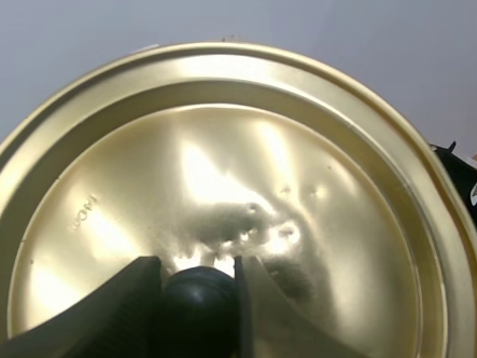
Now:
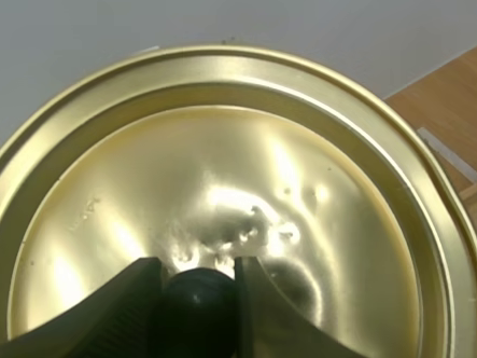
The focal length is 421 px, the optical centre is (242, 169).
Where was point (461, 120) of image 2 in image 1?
hidden
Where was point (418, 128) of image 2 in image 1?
hidden
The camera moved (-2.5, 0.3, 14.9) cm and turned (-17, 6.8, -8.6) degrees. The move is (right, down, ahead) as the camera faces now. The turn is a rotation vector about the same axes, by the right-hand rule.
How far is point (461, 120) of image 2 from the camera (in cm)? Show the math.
Same point in image 1: hidden, so can't triangulate
Depth by eye ~ 44.7 cm
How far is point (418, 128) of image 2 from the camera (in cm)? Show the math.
Same point in image 1: hidden, so can't triangulate
Depth by eye ~ 45.5 cm
